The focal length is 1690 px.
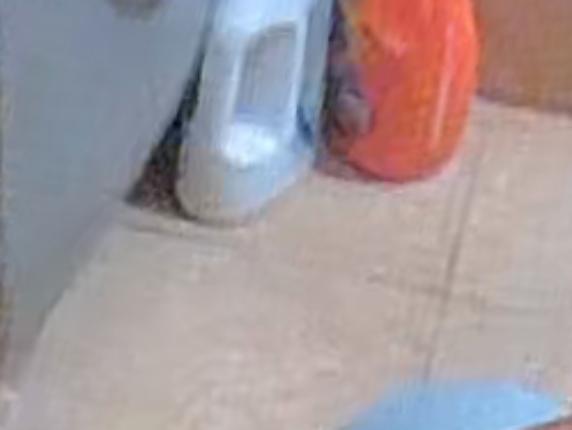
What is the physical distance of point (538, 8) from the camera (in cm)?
151.3

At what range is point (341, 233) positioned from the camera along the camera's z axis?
1453 millimetres

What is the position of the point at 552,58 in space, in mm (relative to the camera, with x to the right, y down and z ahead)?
(244, -143, 1539)

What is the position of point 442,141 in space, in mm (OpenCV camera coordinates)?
(141, -66, 1524)

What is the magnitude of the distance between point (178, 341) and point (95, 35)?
24.4cm

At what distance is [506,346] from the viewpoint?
55.63 inches

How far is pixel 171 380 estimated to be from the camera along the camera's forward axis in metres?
1.282

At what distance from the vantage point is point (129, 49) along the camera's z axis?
1.318 m

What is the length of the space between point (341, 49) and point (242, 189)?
14.8 cm

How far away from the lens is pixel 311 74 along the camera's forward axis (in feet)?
4.706

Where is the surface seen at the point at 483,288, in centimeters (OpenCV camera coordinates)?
(16.8, 6.3, 143.3)

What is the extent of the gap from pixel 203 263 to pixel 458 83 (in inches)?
12.00

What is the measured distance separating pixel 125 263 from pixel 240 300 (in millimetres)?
97

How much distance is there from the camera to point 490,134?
5.061 feet

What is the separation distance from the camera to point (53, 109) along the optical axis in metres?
1.335

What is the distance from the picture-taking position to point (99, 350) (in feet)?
4.199

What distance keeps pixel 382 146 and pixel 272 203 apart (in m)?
0.119

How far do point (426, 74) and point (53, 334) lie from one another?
43.4 centimetres
